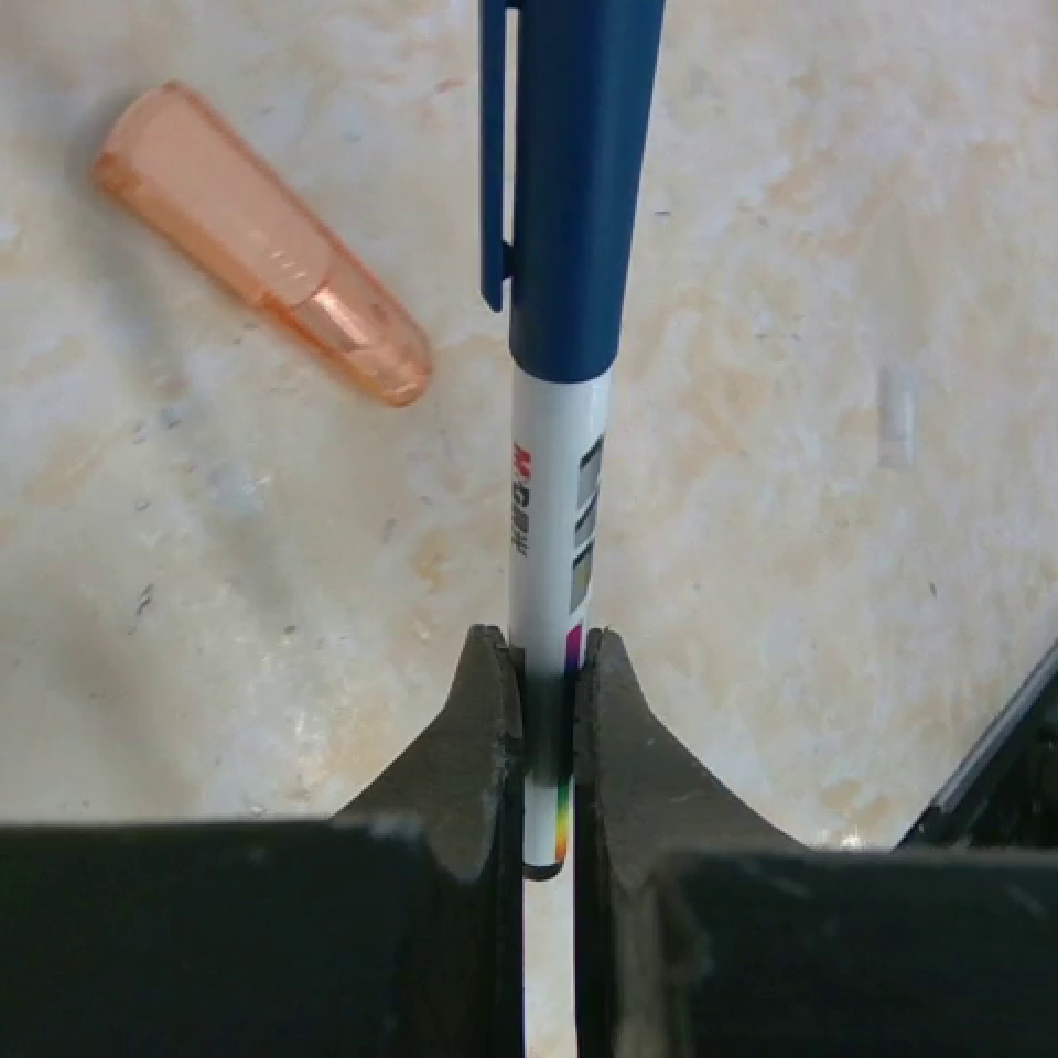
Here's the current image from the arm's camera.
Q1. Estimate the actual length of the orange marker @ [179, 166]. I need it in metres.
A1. The actual length of the orange marker @ [179, 166] is close to 0.082 metres.

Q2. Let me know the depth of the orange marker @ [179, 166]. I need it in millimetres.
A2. The distance between the lens and the orange marker @ [179, 166] is 189 millimetres.

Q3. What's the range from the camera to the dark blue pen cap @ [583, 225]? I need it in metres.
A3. Looking through the camera, the dark blue pen cap @ [583, 225] is about 0.083 metres away.

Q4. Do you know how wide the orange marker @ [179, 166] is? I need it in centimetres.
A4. Side to side, the width of the orange marker @ [179, 166] is about 2.4 centimetres.

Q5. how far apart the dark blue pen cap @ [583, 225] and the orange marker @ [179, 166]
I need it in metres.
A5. The vector from the dark blue pen cap @ [583, 225] to the orange marker @ [179, 166] has a length of 0.138 metres.

